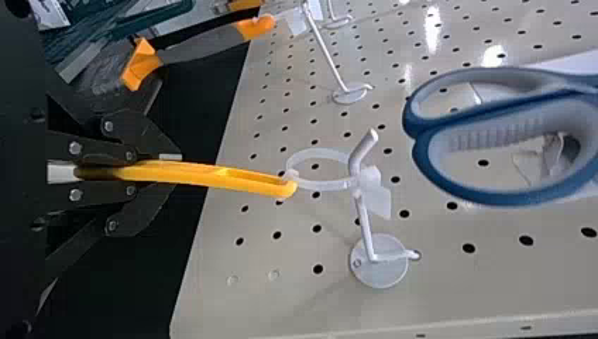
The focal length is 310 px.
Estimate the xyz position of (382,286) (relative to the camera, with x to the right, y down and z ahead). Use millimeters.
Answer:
(44, 66, 171)

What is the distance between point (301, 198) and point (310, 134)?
7.1cm

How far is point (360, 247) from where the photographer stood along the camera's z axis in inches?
7.45

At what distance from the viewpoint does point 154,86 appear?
1.904 feet

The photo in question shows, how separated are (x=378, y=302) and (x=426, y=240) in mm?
47

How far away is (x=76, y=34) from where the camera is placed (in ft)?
1.29

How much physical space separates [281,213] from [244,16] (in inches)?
18.75

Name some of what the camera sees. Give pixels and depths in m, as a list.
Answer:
- white hook (364, 225): 0.154 m

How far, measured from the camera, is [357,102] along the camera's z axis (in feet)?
0.96

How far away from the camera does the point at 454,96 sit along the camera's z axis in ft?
0.84

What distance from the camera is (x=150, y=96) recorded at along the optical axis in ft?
1.84

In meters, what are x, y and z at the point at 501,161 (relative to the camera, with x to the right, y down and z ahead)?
(0.131, -0.004, 0.202)

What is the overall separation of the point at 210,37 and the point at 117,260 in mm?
204

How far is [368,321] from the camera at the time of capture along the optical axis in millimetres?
162

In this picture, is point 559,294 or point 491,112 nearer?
point 491,112

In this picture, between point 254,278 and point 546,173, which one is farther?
point 254,278

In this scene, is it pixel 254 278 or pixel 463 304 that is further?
pixel 254 278

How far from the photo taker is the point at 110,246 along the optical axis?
0.27 meters
